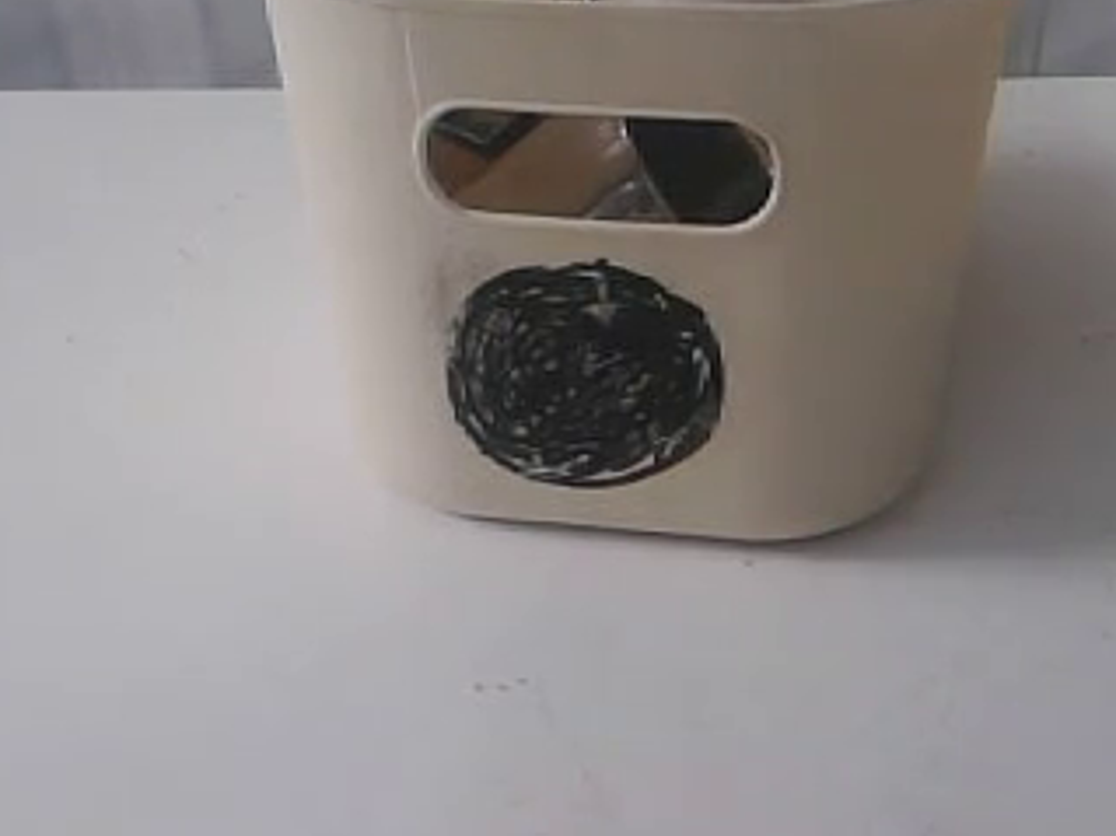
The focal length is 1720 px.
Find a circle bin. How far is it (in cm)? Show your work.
Location: (736, 376)
Edge pixels: (299, 146), (981, 146)
Size in the image = 981 - 299 = 682 px
Physical size ≈ 15.4 cm
Depth = focal length × physical size / size in the image = 1720 × 15.4 / 682 = 38.8 cm
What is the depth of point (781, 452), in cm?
41.5
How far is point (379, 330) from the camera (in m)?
0.41
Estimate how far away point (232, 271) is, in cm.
57.6
